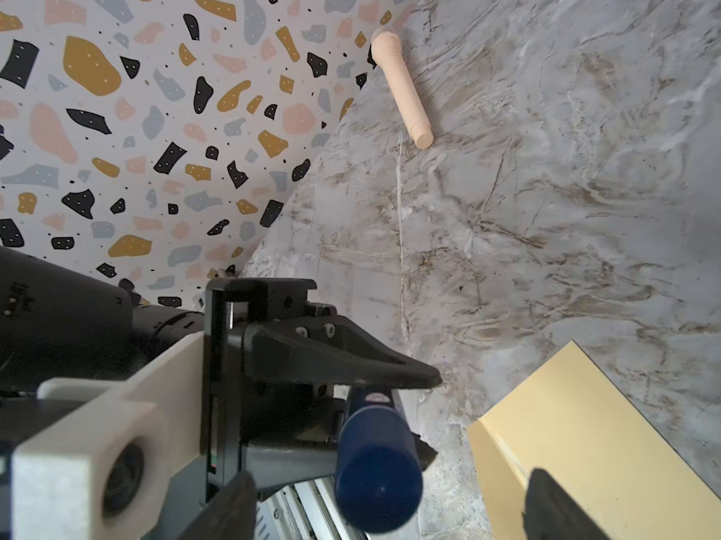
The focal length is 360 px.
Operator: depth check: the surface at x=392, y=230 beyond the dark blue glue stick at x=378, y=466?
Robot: Yes.
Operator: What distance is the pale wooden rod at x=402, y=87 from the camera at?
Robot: 52.6 centimeters.
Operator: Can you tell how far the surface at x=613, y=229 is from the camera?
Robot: 31.5 centimeters.
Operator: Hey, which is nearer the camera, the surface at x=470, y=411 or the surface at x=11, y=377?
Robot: The surface at x=11, y=377.
